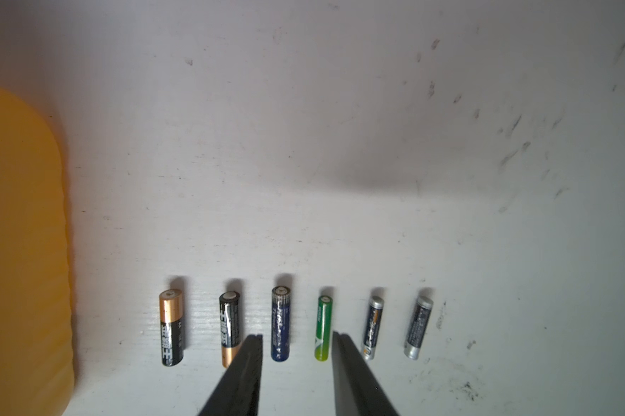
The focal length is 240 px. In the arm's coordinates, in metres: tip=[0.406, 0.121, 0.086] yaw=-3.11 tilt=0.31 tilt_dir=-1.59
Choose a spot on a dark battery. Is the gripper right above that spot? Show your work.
Dark battery: at (281, 291)
Where the gripper would land: (293, 271)
Gap right in the image ≈ -0.008 m
Gap up in the image ≈ -0.010 m
Image right, in the arm's axes = (cos(yaw), sin(yaw)) = (cos(-3.11), sin(-3.11)) = (-1.000, -0.032)
Image up, in the arm's axes = (-sin(yaw), cos(yaw)) = (0.032, -1.000)
Move = gap right · image right + gap up · image up = -0.008 · (-1.000, -0.032) + (-0.010) · (0.032, -1.000) = (0.008, 0.010) m
Goal = tip + move = (0.406, 0.121) + (0.008, 0.010) = (0.414, 0.131) m
Length of the move = √(0.008² + 0.010²) = 0.013 m
Lined up (within 0.02 m)? 0.013 < 0.02, so yes
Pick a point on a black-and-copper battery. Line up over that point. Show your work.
Black-and-copper battery: at (172, 296)
Where the gripper would land: (293, 271)
Gap right in the image ≈ -0.080 m
Gap up in the image ≈ -0.011 m
Image right, in the arm's axes = (cos(yaw), sin(yaw)) = (cos(-3.11), sin(-3.11)) = (-1.000, -0.032)
Image up, in the arm's axes = (-sin(yaw), cos(yaw)) = (0.032, -1.000)
Move = gap right · image right + gap up · image up = -0.080 · (-1.000, -0.032) + (-0.011) · (0.032, -1.000) = (0.080, 0.014) m
Goal = tip + move = (0.406, 0.121) + (0.080, 0.014) = (0.486, 0.135) m
Length of the move = √(0.080² + 0.014²) = 0.081 m
Lined up already (within 0.02 m)? 0.081 ≥ 0.02, so no
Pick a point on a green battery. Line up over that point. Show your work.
Green battery: at (324, 324)
Where the gripper would land: (293, 271)
Gap right in the image ≈ 0.021 m
Gap up in the image ≈ -0.032 m
Image right, in the arm's axes = (cos(yaw), sin(yaw)) = (cos(-3.11), sin(-3.11)) = (-1.000, -0.032)
Image up, in the arm's axes = (-sin(yaw), cos(yaw)) = (0.032, -1.000)
Move = gap right · image right + gap up · image up = 0.021 · (-1.000, -0.032) + (-0.032) · (0.032, -1.000) = (-0.022, 0.031) m
Goal = tip + move = (0.406, 0.121) + (-0.022, 0.031) = (0.384, 0.152) m
Length of the move = √((-0.022)² + 0.031²) = 0.038 m
Lined up already (within 0.02 m)? 0.038 ≥ 0.02, so no
